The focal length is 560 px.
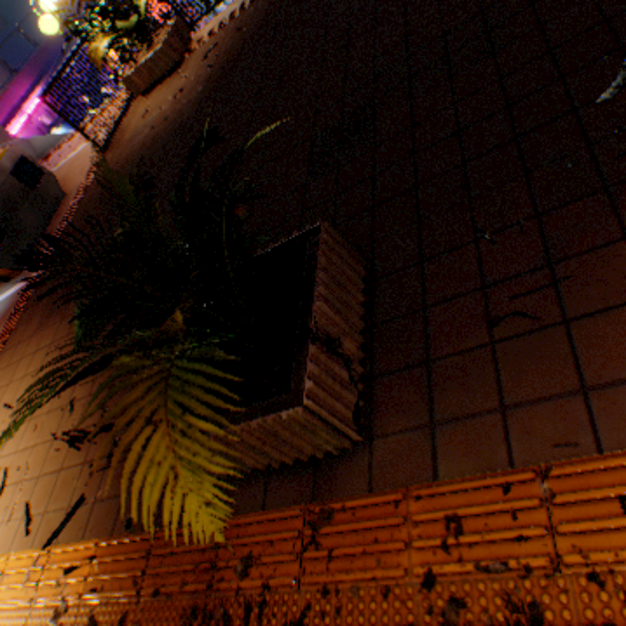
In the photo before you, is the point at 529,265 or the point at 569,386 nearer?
the point at 569,386

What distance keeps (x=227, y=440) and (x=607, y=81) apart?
97.3 inches

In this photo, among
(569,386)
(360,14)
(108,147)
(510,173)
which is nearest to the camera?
(569,386)

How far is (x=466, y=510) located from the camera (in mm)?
2029

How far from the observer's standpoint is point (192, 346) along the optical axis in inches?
84.4

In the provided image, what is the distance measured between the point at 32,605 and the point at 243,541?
1.66m

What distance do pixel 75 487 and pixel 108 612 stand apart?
1071mm

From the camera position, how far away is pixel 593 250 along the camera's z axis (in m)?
2.27

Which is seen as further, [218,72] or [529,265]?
[218,72]

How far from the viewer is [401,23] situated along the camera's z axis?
14.5 ft

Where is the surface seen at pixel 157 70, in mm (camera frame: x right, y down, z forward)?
(-2474, -3869, 8450)

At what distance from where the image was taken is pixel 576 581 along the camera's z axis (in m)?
1.73

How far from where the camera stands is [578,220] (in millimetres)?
2384

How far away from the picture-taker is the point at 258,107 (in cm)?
543

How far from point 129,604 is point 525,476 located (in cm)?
203

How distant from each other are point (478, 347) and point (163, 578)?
1.86 meters

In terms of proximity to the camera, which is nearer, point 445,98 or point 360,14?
point 445,98

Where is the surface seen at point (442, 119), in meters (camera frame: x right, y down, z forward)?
(0.78, -1.20, 3.37)

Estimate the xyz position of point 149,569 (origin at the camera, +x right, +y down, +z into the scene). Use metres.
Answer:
(-0.83, 1.26, 2.86)

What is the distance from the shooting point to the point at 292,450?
242cm

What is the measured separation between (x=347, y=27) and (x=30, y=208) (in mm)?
5515

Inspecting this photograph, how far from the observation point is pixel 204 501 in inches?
73.2

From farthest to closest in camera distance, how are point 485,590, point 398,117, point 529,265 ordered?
point 398,117
point 529,265
point 485,590
